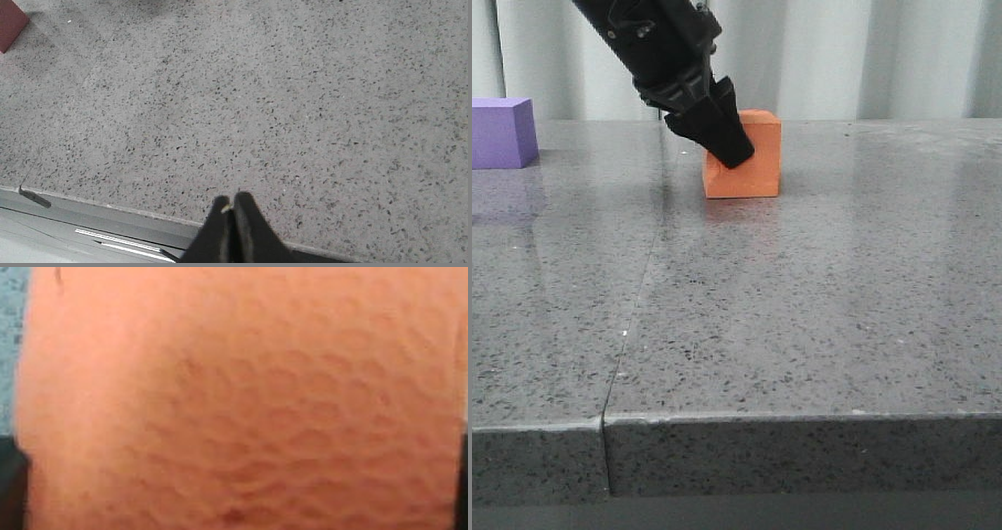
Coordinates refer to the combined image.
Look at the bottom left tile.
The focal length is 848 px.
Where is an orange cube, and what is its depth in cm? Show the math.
Location: (248, 471)
Edges: (17, 434), (456, 482)
Size in the image = sqrt((456 - 17)**2 + (482 - 434)**2) = 442 px
True size ~ 5.3 cm
Distance from the camera = focal length * true size / size in the image = 848 * 5.3 / 442 = 10.2 cm
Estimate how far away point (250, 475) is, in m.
0.10
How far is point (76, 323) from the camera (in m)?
0.11
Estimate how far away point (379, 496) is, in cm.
9.7
